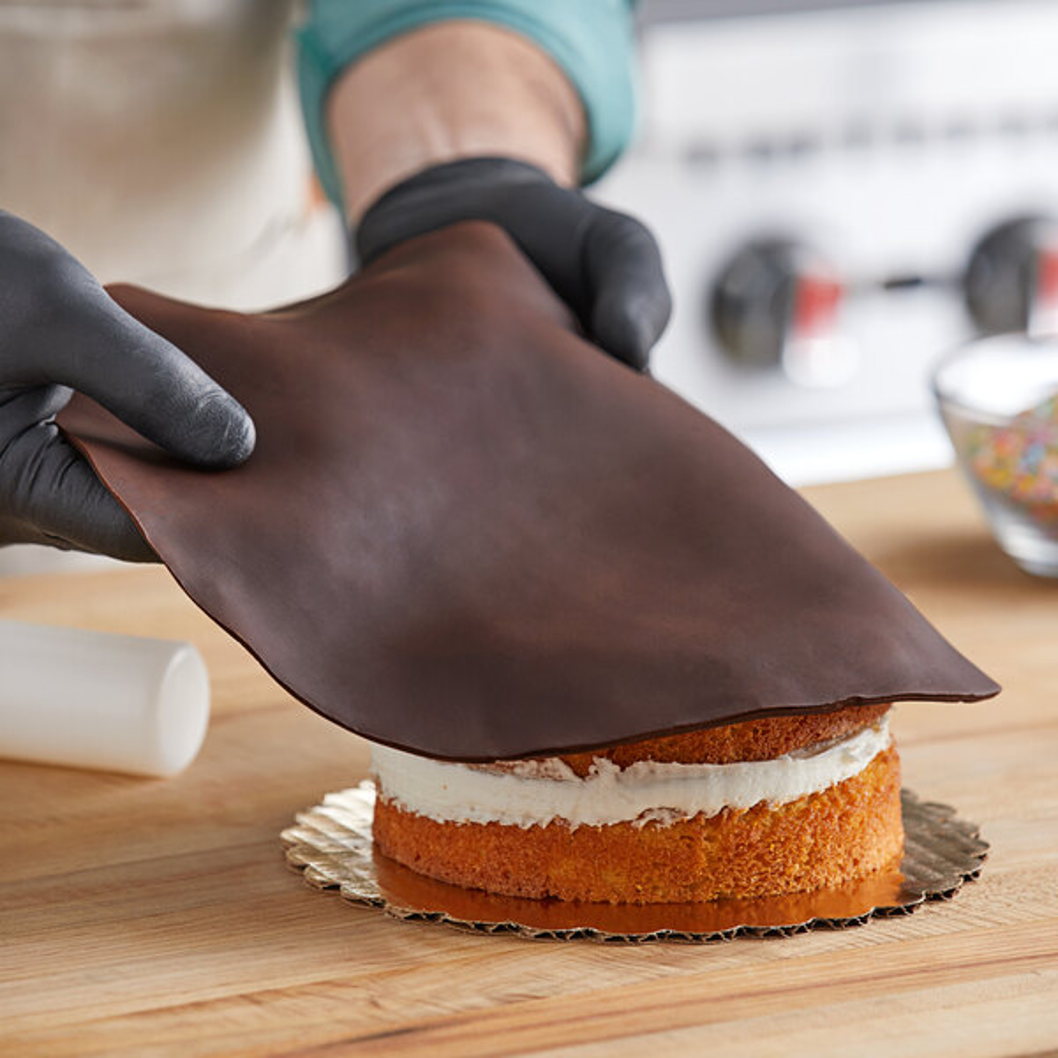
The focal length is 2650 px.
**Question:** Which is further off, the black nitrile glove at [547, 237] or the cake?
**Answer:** the black nitrile glove

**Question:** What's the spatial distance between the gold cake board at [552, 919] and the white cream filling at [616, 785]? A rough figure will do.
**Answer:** about 4 centimetres

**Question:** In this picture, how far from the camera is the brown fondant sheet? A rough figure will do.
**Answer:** about 76 centimetres

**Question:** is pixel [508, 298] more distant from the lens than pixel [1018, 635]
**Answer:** no

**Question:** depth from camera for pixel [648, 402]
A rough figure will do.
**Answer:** about 81 centimetres

